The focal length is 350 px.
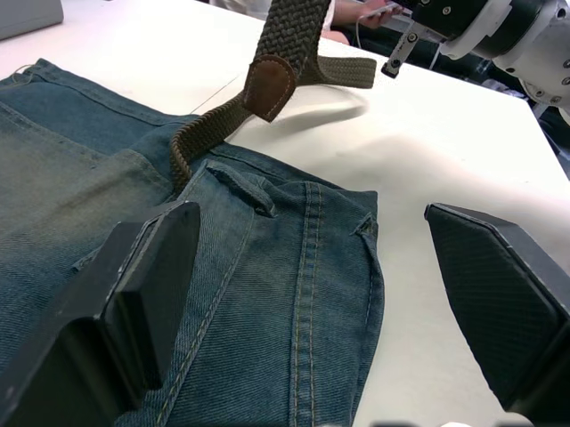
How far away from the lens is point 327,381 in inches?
6.30

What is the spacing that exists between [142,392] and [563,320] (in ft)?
0.250

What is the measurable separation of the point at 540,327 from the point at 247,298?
13.7cm

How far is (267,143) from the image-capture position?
1.056 feet

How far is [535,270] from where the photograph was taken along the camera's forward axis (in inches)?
2.48

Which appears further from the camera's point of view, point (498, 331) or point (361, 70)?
point (361, 70)

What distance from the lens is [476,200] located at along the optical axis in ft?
1.027

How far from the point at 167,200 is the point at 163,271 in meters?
0.169

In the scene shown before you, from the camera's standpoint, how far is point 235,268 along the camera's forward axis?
0.628 ft

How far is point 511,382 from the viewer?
0.216 ft

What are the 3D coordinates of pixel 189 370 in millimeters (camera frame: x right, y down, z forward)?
(-39, 65, 144)

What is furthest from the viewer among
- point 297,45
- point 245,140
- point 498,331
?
point 245,140

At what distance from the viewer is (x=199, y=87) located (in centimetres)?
38.3

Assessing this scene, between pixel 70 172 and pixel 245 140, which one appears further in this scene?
pixel 245 140

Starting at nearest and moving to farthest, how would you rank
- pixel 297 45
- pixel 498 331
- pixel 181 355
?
1. pixel 498 331
2. pixel 181 355
3. pixel 297 45

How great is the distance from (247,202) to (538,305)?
185 mm

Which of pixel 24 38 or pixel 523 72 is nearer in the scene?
pixel 523 72

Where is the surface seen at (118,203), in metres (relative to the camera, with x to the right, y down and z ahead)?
(-0.102, -0.006, 0.217)

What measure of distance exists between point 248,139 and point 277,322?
0.193 meters

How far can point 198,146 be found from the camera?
0.276 meters

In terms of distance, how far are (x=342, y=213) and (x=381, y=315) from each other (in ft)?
0.259

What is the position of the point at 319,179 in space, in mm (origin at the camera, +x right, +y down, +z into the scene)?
(29, -28, 285)

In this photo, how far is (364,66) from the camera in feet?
1.298
